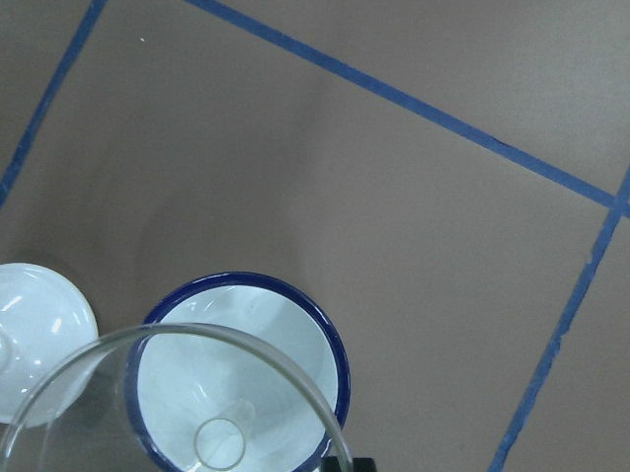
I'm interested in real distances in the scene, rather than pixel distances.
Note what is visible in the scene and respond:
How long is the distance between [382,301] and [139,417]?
174mm

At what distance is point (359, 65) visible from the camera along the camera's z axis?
35.2cm

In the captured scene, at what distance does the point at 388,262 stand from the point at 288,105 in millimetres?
135

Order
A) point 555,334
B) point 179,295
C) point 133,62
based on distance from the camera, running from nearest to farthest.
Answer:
point 179,295
point 555,334
point 133,62

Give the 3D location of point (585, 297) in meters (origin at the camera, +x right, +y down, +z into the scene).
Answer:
(0.195, 0.045, 0.334)

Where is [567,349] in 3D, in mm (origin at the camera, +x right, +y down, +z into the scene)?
(182, 82, 333)

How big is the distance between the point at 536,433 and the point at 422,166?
20.9 cm

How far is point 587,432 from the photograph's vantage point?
12.95 inches

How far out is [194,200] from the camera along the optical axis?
0.35 m

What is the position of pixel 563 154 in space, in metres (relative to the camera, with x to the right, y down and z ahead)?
(0.182, -0.060, 0.340)

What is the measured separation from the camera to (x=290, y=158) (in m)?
0.35

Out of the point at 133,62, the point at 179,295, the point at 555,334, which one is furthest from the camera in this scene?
the point at 133,62

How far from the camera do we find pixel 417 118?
1.139 ft

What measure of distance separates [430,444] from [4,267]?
0.32 metres

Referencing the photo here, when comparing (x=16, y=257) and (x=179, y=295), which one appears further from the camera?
(x=16, y=257)

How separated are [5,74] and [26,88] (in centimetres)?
1.8

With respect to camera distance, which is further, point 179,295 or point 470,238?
point 470,238

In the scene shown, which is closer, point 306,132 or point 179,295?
point 179,295

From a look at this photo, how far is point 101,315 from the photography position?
13.91 inches

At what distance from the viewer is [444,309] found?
340mm

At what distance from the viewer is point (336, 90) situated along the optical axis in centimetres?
35.2

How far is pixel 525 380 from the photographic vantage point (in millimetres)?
334

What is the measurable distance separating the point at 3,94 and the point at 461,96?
331 millimetres
